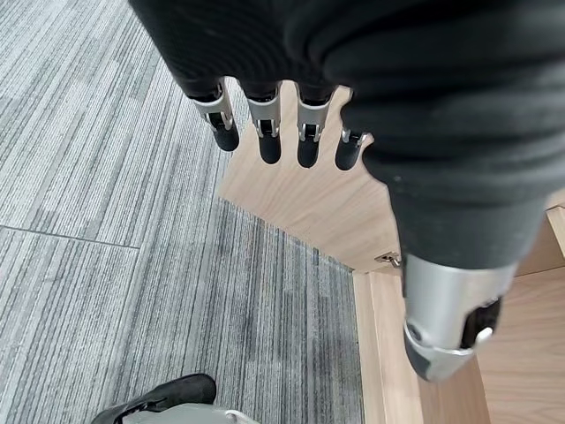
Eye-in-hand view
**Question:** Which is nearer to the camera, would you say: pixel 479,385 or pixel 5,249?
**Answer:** pixel 5,249

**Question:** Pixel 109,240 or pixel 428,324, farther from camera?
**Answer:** pixel 109,240

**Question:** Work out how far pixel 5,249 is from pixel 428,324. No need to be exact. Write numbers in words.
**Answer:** five hundred ninety-nine millimetres

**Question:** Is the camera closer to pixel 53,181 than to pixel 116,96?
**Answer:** yes

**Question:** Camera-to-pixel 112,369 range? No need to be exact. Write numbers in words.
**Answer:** four hundred thirty-eight millimetres

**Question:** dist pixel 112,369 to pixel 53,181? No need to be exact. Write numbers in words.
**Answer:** three hundred forty-four millimetres

